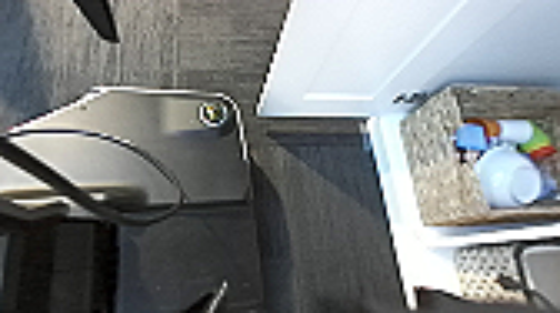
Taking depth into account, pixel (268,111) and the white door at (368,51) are 31 centimetres apart.
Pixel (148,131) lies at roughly 55 centimetres from the camera.
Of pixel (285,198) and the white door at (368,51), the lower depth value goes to the white door at (368,51).
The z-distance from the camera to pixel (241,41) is 99 centimetres.
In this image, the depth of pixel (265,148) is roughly 90 centimetres.
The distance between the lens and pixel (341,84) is 74 centimetres.
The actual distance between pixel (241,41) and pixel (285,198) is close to 55 centimetres.
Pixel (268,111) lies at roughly 82 centimetres from the camera.
